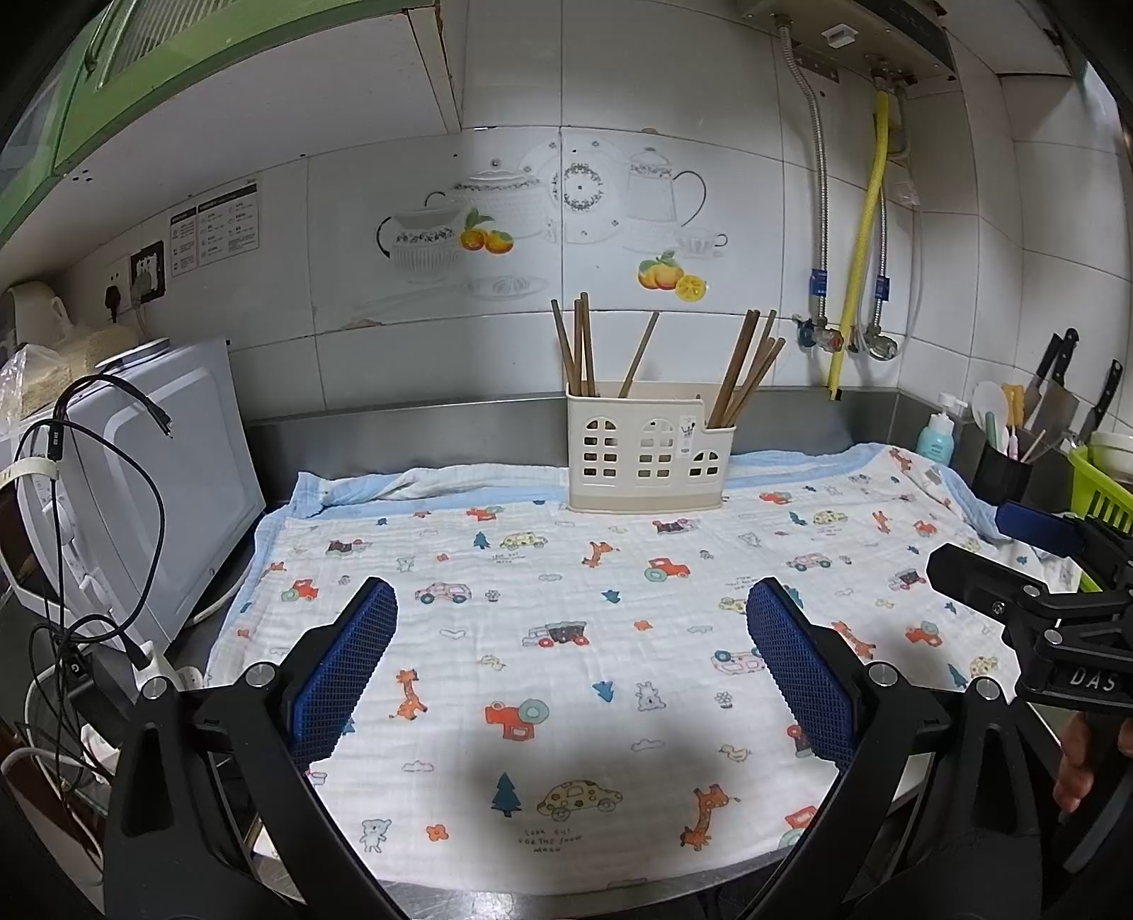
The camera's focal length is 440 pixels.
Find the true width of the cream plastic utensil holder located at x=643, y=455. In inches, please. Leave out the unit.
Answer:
7
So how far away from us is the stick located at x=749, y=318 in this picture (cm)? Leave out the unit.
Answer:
40
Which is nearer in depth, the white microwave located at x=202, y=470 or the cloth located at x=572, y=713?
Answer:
cloth
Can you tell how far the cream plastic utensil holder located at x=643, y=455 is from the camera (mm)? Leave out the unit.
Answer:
484
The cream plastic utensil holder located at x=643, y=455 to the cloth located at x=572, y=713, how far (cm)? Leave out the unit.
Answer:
29
